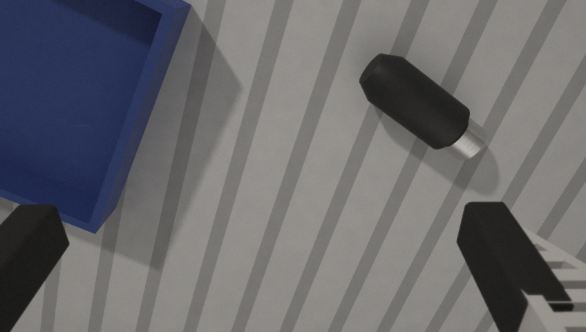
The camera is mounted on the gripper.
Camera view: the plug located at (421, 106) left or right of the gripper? right
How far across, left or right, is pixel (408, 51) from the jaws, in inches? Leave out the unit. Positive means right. 2.1
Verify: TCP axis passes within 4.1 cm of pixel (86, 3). no
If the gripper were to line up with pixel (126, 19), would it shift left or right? left
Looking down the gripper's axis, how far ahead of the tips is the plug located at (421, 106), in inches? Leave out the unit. 2.3
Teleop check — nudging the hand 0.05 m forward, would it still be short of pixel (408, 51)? yes
